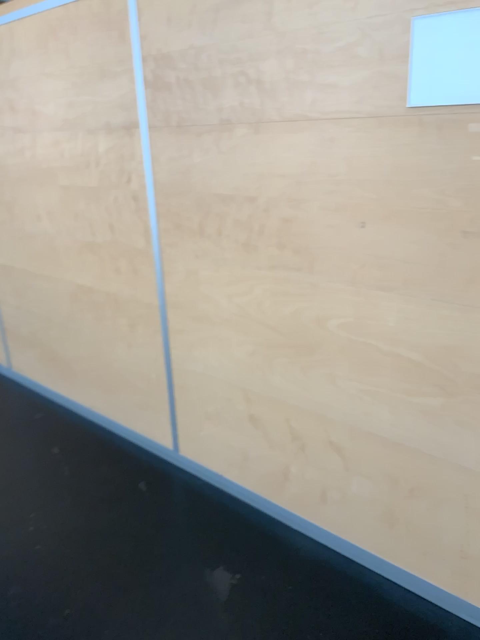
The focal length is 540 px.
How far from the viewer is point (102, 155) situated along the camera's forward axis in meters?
2.22

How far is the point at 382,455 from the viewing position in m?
1.76

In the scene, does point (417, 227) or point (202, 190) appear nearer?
point (417, 227)

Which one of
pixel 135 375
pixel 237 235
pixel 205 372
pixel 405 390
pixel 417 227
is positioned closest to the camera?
pixel 417 227

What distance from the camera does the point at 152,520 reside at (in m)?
2.25

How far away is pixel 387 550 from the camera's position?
6.14ft

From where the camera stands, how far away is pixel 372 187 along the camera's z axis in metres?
1.52

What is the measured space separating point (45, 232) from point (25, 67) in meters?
0.75

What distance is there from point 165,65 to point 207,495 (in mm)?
1753

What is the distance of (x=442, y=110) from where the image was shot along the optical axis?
1.33 meters

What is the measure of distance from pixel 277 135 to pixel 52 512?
1.81 m

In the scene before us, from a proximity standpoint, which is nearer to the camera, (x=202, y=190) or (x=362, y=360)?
(x=362, y=360)

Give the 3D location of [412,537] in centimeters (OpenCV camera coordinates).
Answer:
(58, 74, 178)

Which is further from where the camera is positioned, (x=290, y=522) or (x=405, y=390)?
(x=290, y=522)

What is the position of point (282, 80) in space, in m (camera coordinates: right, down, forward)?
(0.13, -0.69, 1.60)

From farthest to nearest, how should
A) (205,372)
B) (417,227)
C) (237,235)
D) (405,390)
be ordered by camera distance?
(205,372)
(237,235)
(405,390)
(417,227)

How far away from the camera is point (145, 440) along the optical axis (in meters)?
2.65

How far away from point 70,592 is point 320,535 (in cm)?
94

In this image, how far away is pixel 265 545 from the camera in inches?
82.3

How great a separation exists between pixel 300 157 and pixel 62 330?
175cm

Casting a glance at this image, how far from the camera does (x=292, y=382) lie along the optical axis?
1.92 meters

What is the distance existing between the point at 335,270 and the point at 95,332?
142 centimetres

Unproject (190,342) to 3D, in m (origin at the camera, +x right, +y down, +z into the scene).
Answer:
(-0.20, 0.12, 2.22)
